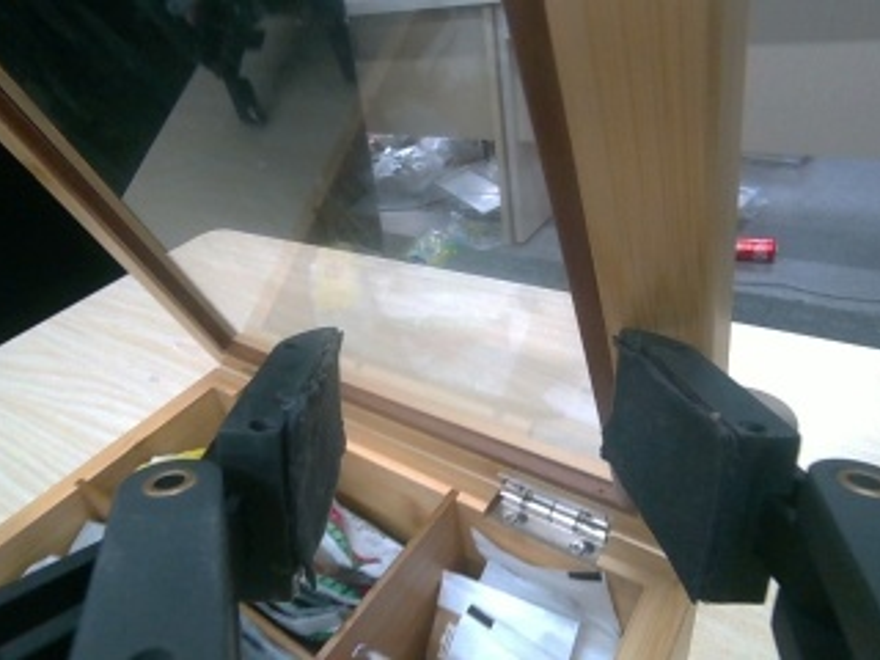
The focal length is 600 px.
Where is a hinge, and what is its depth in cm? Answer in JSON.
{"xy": [545, 515], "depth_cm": 19.4}
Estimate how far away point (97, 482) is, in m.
0.246
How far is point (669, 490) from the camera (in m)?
0.082
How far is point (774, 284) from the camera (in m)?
1.449
